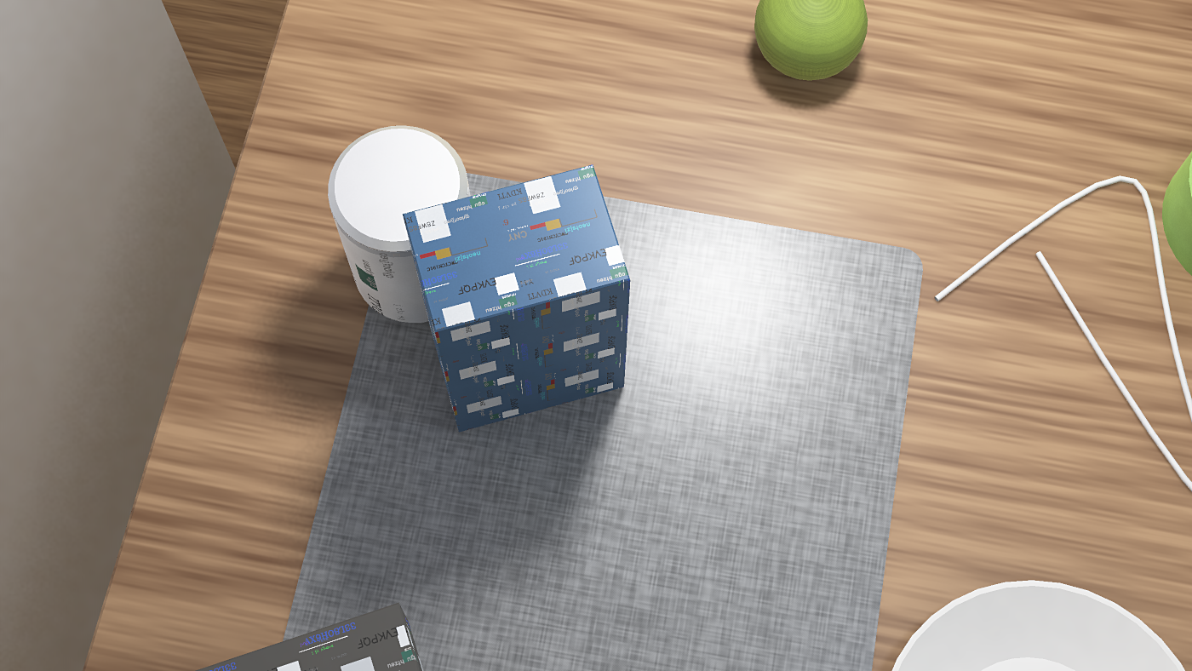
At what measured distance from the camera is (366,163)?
88.0 cm

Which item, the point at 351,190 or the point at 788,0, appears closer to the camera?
the point at 351,190

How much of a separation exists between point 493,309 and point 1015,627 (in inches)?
13.24

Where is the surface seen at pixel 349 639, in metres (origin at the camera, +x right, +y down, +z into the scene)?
(-0.126, 0.155, 0.851)

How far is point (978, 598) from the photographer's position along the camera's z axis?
34.91 inches

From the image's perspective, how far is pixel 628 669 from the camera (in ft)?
2.93

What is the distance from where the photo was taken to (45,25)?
1.23 meters

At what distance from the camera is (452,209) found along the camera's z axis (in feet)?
2.68

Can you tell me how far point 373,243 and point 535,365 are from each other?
0.11 meters

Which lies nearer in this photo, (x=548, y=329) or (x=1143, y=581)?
(x=548, y=329)

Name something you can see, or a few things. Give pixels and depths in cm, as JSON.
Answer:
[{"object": "box", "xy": [524, 295], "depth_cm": 80.1}]

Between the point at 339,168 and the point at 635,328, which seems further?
the point at 635,328

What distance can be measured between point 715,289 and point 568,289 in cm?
19.1

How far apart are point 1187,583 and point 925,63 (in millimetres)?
348

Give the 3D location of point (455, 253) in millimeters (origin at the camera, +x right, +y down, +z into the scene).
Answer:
(-68, -40, 809)

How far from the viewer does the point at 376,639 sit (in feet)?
2.79

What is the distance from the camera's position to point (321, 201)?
996 millimetres

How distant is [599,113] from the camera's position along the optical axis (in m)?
1.02
